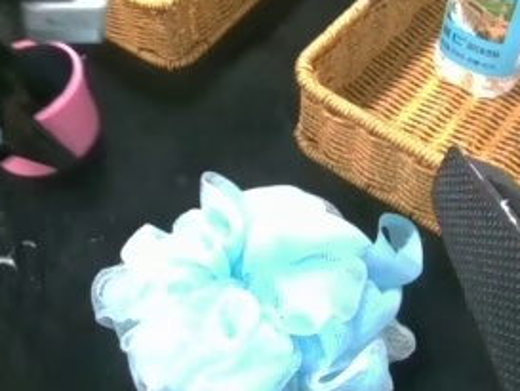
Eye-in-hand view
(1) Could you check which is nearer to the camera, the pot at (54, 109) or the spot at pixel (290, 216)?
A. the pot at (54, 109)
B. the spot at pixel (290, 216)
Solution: B. the spot at pixel (290, 216)
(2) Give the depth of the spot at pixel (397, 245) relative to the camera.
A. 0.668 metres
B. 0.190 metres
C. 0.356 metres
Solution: C. 0.356 metres
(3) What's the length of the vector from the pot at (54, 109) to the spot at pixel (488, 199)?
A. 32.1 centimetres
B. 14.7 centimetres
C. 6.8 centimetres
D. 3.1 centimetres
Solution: A. 32.1 centimetres
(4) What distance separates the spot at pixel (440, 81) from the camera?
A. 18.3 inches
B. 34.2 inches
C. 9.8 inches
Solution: A. 18.3 inches
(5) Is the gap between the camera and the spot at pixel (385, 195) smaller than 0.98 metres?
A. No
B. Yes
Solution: B. Yes
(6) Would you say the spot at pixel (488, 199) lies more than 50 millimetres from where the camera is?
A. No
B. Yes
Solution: B. Yes
